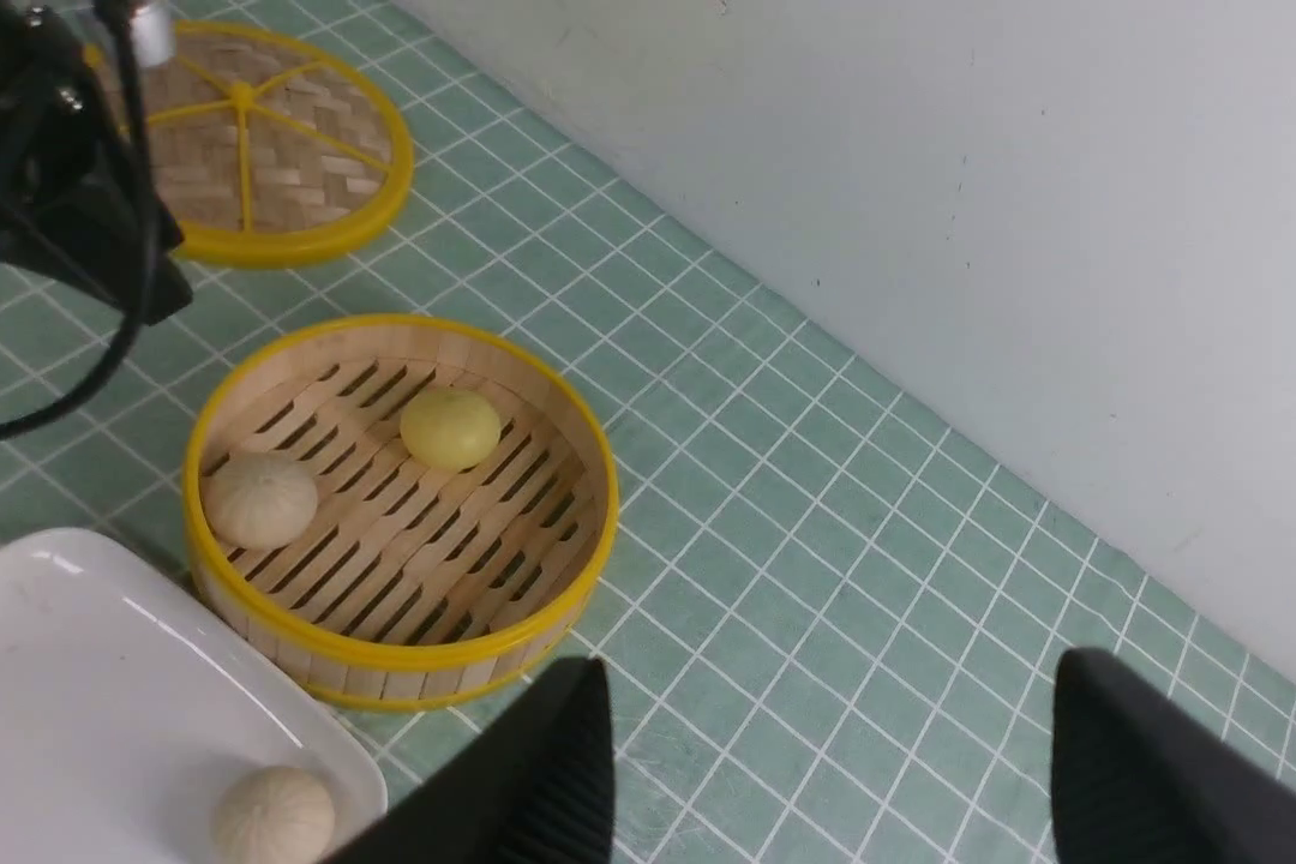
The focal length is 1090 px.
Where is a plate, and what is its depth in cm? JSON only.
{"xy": [147, 709], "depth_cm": 53.4}
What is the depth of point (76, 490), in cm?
59.5
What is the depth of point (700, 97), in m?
0.830
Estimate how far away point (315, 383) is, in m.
0.645
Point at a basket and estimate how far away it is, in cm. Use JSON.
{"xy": [424, 592], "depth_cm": 59.8}
